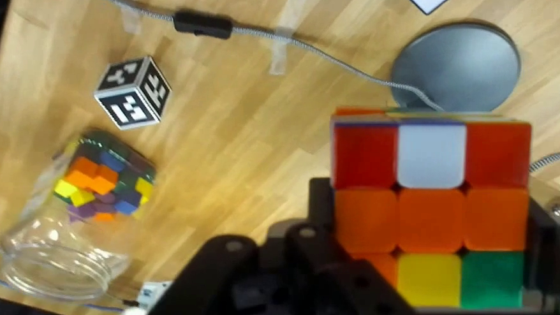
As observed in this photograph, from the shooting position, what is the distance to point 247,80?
0.56m

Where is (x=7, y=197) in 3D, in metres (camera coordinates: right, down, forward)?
(-0.422, 0.063, 0.784)

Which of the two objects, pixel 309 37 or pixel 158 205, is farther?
pixel 158 205

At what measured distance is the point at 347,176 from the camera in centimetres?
13.5

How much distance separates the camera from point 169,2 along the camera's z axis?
0.50 meters

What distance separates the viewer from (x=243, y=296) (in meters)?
0.11

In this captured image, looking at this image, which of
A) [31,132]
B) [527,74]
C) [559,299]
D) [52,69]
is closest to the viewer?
[559,299]

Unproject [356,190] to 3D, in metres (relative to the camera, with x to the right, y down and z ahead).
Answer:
(0.022, 0.010, 0.134)

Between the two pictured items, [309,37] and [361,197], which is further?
[309,37]

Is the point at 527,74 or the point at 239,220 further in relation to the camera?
the point at 239,220

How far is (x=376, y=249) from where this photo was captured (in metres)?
0.13

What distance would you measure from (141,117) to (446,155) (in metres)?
0.45

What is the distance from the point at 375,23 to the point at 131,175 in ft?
1.21

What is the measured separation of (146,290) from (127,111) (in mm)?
538

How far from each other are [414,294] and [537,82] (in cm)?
49.4

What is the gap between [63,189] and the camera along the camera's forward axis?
60.0cm

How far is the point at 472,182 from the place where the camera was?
0.432 feet

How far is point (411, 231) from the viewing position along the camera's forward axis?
0.13m

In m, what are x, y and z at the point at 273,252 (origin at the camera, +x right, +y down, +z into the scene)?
(-0.002, 0.025, 0.124)

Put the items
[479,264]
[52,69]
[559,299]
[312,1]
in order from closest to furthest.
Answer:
1. [559,299]
2. [479,264]
3. [312,1]
4. [52,69]

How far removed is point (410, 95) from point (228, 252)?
48.7cm

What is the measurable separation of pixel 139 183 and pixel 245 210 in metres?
0.17

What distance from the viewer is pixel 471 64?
51.7 centimetres
